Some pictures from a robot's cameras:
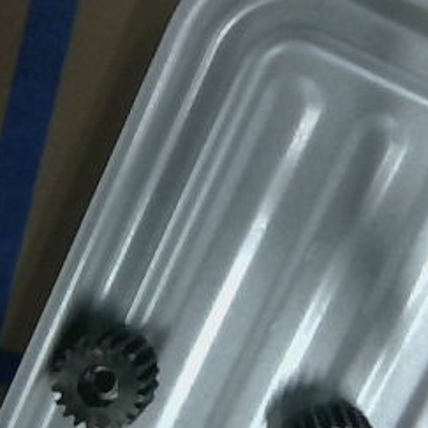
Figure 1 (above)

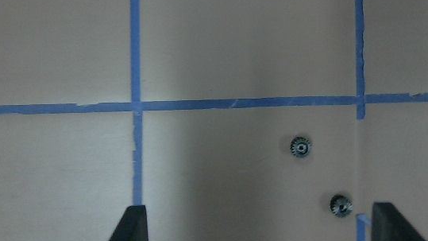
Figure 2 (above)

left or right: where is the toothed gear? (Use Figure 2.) right
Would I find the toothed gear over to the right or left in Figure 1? left
